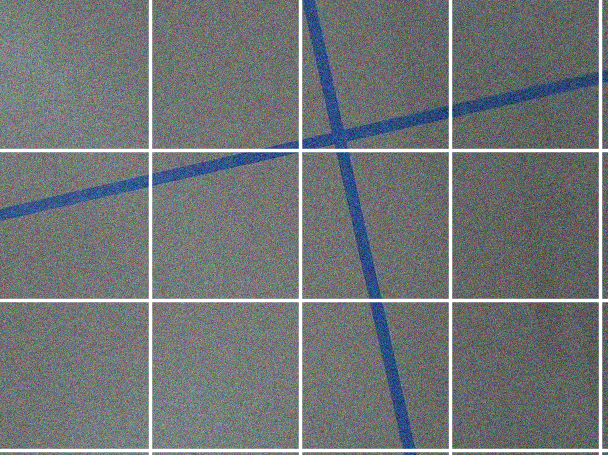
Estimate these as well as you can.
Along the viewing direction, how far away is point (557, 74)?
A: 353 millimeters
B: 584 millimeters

A

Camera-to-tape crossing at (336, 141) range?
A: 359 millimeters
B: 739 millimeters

A

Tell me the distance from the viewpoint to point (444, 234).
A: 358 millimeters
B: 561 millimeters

A

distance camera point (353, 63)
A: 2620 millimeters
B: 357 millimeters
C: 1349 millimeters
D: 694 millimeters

B

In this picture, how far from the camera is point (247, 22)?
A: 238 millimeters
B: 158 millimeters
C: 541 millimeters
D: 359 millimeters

D

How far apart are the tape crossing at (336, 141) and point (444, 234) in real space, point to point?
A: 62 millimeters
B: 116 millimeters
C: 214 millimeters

B

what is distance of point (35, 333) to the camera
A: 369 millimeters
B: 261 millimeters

A

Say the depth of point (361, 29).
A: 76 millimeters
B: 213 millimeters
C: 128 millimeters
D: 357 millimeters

D

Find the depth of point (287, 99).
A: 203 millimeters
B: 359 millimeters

B

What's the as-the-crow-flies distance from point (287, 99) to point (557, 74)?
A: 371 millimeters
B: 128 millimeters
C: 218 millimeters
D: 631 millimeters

C

